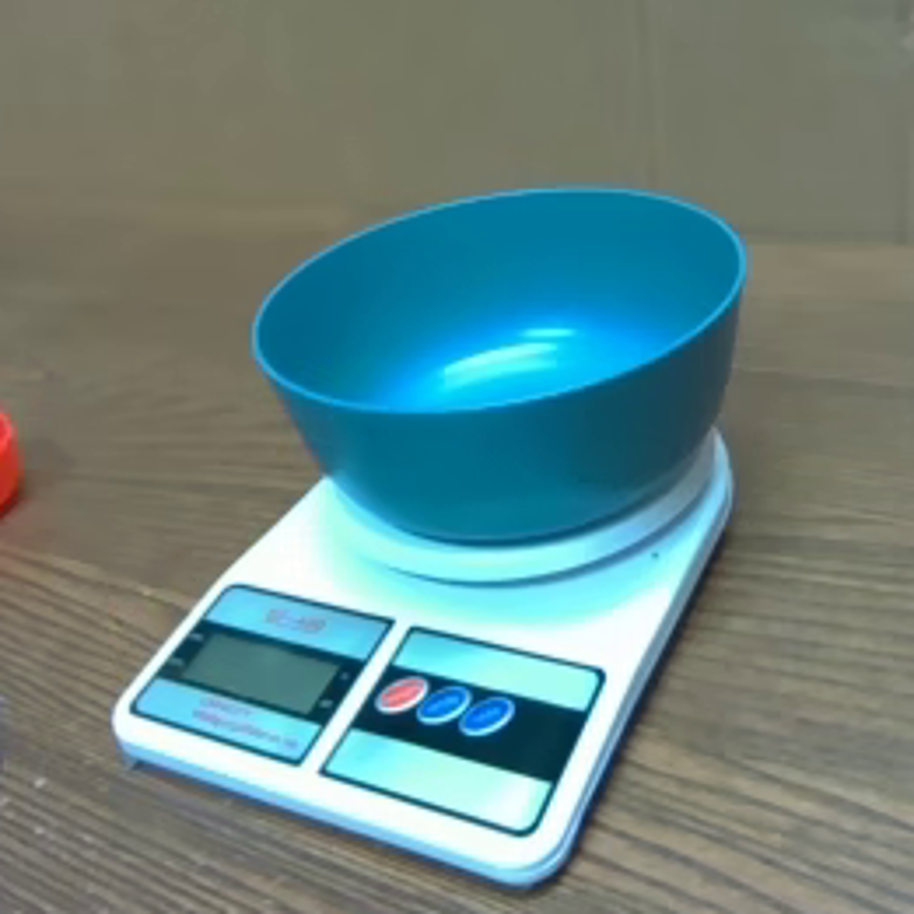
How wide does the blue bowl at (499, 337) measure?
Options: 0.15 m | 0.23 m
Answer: 0.15 m
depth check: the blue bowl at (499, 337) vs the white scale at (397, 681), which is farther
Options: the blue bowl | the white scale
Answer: the blue bowl
